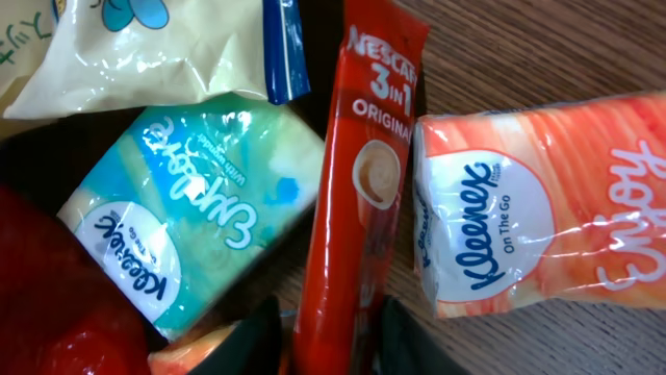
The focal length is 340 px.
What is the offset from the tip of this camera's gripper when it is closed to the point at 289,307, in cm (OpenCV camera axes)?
(-1.4, 0.7, 2.3)

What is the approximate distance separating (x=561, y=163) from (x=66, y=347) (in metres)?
0.14

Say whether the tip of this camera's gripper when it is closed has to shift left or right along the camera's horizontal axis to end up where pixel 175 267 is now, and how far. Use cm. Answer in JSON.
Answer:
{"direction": "left", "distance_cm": 4.3}

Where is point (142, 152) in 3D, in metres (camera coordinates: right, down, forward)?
(-0.052, -0.009, 0.093)

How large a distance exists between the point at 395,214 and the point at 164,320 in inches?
2.85

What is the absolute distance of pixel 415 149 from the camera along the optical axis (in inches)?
3.25

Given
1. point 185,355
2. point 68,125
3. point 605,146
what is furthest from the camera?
point 68,125

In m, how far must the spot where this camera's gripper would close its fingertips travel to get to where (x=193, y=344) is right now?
0.04

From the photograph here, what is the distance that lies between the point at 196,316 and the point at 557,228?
0.316 ft

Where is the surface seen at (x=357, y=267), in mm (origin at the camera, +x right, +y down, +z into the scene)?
(6, 18, 75)

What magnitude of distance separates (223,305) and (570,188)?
0.364 feet

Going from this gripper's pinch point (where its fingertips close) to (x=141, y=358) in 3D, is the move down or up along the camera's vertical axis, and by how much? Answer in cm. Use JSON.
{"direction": "down", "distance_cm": 1.9}

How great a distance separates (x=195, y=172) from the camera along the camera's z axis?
9.1 cm

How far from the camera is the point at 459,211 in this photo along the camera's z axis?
0.08m

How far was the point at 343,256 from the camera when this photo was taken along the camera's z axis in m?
0.07

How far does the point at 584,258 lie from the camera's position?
0.240 ft

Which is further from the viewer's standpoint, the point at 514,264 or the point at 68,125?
the point at 68,125

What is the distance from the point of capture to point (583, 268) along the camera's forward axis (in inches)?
2.89

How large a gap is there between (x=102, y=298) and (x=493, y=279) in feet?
0.38

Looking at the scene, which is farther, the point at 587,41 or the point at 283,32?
the point at 587,41

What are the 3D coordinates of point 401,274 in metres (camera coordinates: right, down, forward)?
(0.024, 0.029, 0.112)

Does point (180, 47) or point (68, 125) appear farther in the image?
point (68, 125)

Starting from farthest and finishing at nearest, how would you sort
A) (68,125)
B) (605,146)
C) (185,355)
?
(68,125) → (185,355) → (605,146)

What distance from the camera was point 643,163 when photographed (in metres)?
0.07

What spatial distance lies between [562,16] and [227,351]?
126 mm

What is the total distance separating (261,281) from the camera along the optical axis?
0.12 m

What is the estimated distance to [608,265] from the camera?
0.238 ft
